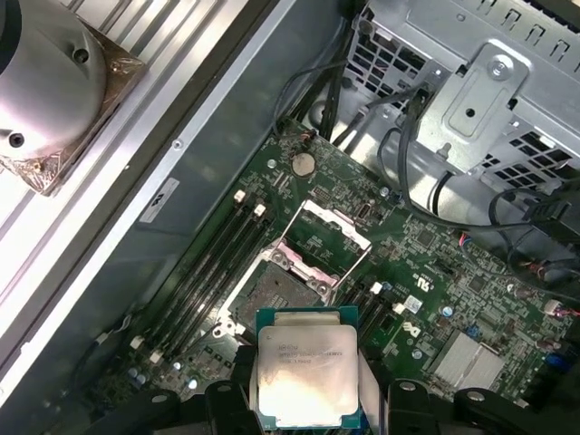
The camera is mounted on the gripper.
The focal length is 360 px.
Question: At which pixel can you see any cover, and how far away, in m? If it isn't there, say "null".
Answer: <340, 222>, 0.26 meters

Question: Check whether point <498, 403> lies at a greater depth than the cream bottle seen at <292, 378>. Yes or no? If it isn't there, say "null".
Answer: null

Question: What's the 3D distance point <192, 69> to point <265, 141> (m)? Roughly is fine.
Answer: 0.11 meters.

